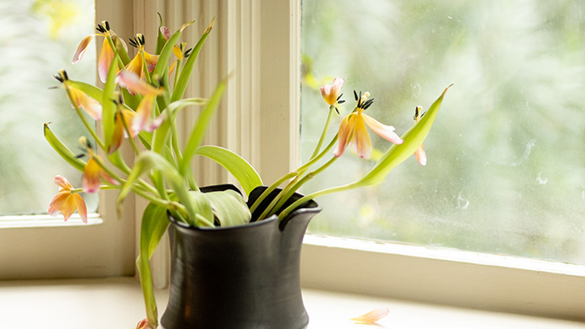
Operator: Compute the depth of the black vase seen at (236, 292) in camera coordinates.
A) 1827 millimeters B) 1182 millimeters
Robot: B) 1182 millimeters
